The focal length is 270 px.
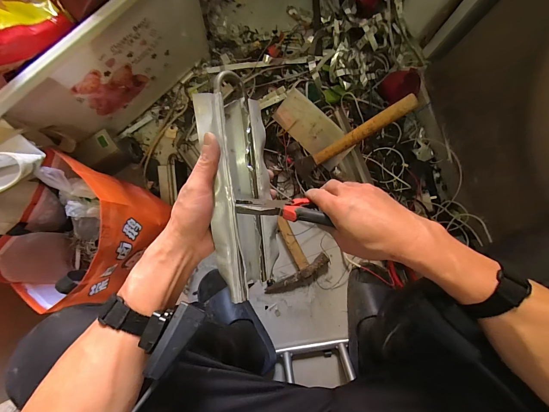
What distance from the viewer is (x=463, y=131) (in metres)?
0.600

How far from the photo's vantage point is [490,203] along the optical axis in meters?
0.573

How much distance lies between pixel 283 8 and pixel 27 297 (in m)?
0.931

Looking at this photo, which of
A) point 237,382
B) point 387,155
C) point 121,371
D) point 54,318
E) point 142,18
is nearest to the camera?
point 121,371

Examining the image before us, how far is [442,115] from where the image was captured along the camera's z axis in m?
0.661

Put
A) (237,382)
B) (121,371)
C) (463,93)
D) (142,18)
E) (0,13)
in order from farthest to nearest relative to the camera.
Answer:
(463,93)
(142,18)
(0,13)
(237,382)
(121,371)

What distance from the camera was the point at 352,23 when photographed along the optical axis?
704 mm

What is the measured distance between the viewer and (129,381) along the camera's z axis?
0.259 meters

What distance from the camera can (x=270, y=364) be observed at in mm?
645

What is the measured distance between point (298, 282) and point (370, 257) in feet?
1.406

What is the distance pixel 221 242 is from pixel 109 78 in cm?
49.0

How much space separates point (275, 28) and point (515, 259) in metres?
0.837

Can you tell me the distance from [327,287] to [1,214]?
2.344 ft

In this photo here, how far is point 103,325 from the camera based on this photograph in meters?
0.265

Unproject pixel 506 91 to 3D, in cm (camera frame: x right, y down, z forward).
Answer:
(41.2, -20.4, 48.3)

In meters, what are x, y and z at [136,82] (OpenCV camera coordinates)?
(-0.332, -0.296, 0.656)

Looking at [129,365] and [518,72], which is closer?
[129,365]

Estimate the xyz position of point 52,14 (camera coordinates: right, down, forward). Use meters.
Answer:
(-0.400, -0.344, 0.491)

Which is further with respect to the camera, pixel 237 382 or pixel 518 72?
pixel 518 72

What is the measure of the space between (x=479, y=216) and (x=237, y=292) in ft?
1.921

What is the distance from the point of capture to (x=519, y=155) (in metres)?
0.474

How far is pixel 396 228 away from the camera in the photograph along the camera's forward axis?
29.4 cm

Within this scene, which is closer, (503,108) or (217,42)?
(503,108)
